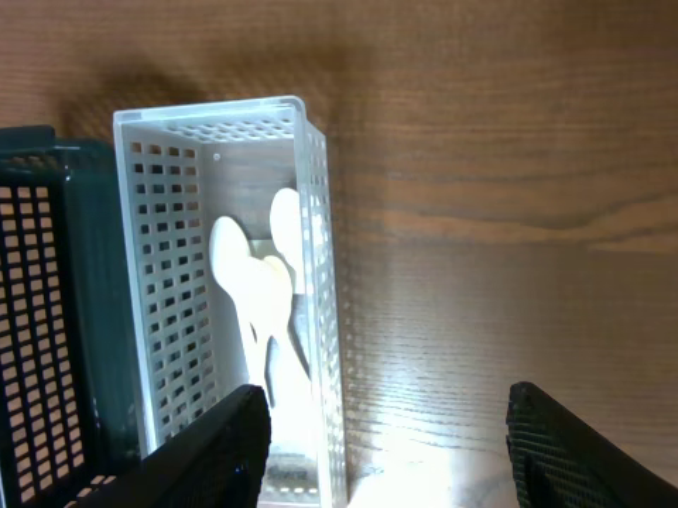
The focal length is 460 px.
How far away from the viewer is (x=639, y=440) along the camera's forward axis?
1.079ft

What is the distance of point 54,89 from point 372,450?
1.323 ft

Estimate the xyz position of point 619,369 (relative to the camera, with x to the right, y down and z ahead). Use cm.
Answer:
(21.1, 8.7, 32.6)

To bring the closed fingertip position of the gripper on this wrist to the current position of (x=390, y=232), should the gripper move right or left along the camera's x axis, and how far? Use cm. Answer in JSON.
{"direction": "right", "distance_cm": 3.2}

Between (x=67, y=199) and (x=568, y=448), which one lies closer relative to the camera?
(x=568, y=448)

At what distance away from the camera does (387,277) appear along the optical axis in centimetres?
35.9

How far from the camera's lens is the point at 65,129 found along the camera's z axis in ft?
1.333

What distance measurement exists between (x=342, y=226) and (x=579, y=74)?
8.05 inches

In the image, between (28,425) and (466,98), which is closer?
(466,98)

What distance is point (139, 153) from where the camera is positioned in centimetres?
31.0

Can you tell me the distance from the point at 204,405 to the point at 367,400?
13.2 centimetres

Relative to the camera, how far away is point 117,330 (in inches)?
16.31

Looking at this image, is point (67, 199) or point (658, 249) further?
point (67, 199)

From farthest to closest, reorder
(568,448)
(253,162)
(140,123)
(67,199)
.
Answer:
(67,199), (253,162), (140,123), (568,448)

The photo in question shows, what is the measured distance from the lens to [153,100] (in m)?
0.385

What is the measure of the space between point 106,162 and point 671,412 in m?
0.463

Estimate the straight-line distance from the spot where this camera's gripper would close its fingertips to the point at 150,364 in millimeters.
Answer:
263

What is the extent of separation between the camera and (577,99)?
31.0 cm

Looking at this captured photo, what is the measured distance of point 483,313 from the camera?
34.5cm

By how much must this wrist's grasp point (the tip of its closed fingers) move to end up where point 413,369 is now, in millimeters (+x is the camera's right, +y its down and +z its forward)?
(52, 58, 269)

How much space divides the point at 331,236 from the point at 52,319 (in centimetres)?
23.9

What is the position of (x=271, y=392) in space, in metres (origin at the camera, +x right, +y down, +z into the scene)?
(-0.055, 0.116, 0.390)

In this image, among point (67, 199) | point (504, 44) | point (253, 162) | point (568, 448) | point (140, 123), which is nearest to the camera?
point (568, 448)

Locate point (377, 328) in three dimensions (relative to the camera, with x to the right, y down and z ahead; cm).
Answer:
(3.2, 5.9, 36.6)

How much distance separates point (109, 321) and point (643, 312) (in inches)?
17.01

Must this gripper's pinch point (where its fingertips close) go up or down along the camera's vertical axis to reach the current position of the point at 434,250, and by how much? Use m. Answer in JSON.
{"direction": "up", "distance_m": 0.037}

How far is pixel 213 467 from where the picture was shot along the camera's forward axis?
0.071 m
